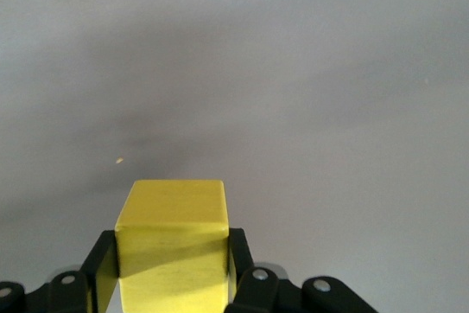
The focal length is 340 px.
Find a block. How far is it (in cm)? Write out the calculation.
Position in the image: (173, 247)
Opposite edges: (117, 248), (229, 248)
Size in pixels = 229 − 117 = 112 px
Real size ≈ 4.9 cm
Distance from the camera = focal length × real size ÷ size in pixels = 340 × 4.9 ÷ 112 = 14.9 cm
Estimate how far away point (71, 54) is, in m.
0.319
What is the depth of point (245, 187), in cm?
36.4
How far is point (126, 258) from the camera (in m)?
0.145
